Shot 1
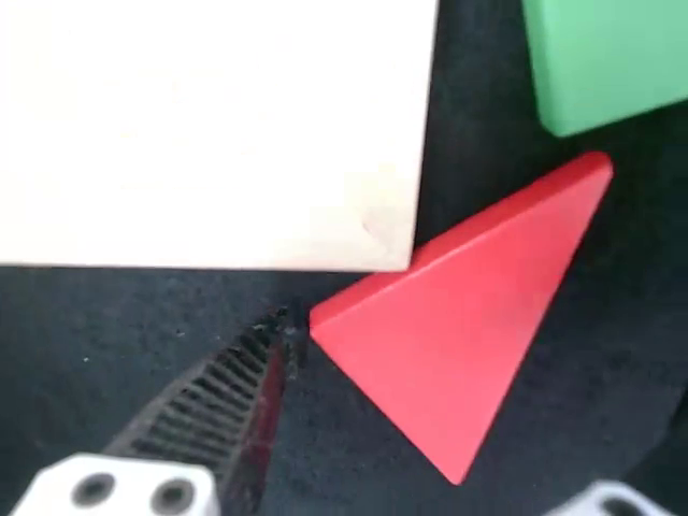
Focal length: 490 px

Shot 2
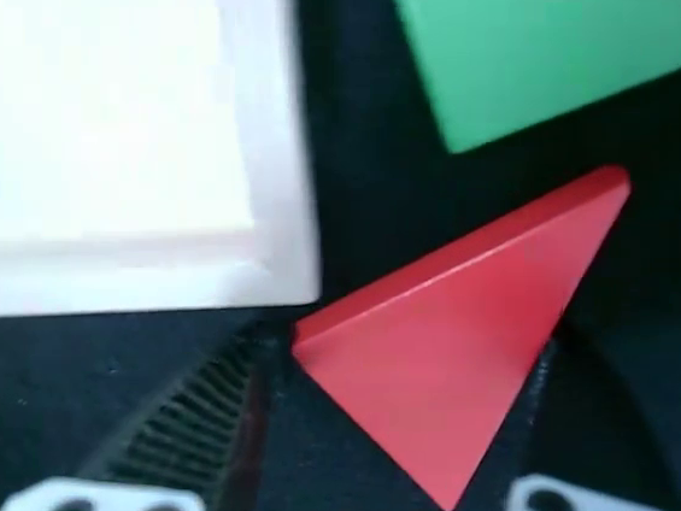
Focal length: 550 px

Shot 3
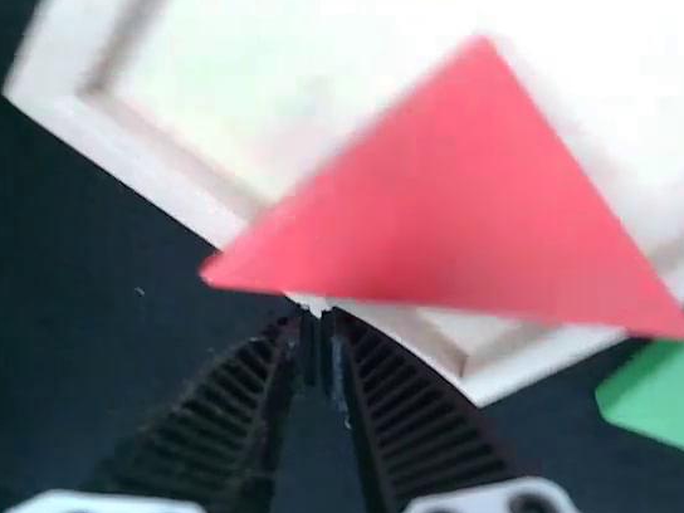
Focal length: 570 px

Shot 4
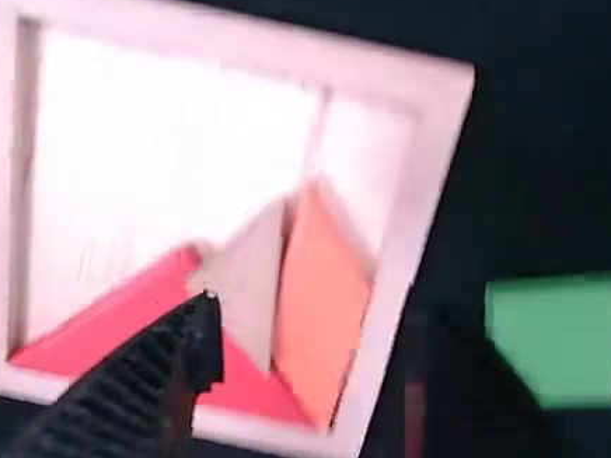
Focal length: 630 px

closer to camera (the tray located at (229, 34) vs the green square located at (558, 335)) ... The tray.
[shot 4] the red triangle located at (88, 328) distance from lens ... 18.7 centimeters.
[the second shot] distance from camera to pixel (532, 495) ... 7.8 centimeters.
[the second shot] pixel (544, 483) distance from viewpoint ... 8.0 centimeters.
